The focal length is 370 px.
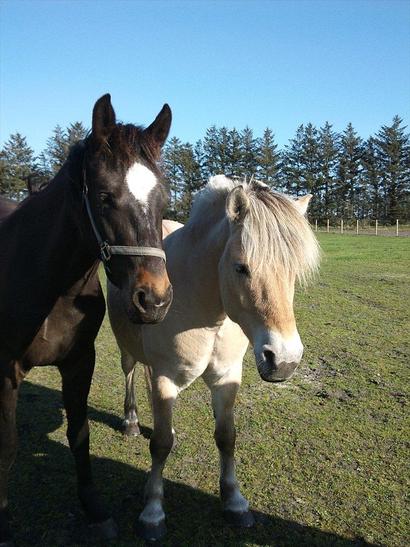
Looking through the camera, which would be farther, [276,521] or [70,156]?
[276,521]

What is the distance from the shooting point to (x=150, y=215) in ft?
6.00

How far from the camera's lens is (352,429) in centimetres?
351

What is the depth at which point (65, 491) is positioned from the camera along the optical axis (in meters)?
2.82

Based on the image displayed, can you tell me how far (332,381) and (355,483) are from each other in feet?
5.80

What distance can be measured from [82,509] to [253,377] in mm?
2681

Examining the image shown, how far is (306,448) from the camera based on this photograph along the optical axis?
10.7ft

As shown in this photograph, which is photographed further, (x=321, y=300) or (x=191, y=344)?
(x=321, y=300)

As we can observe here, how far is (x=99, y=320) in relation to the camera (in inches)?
97.7

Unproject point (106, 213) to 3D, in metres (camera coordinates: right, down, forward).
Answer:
(-0.49, -0.30, 1.81)

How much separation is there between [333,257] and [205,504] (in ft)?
49.3

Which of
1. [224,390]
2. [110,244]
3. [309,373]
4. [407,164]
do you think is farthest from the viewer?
[407,164]

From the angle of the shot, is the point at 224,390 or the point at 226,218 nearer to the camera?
the point at 226,218

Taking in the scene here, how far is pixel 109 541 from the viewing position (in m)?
2.38

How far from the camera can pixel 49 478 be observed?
9.71 ft

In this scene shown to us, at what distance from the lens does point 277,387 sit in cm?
447

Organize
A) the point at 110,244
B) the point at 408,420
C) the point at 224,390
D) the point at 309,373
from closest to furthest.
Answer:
the point at 110,244 < the point at 224,390 < the point at 408,420 < the point at 309,373

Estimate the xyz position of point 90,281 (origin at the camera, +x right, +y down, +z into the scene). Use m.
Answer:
(-0.76, 0.05, 2.45)

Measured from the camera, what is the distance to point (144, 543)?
7.75 feet

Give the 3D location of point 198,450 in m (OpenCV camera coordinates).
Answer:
(-0.05, 1.60, 3.31)

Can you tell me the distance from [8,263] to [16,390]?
79 cm

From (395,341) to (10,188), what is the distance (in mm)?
30663

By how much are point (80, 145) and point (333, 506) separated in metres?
2.91
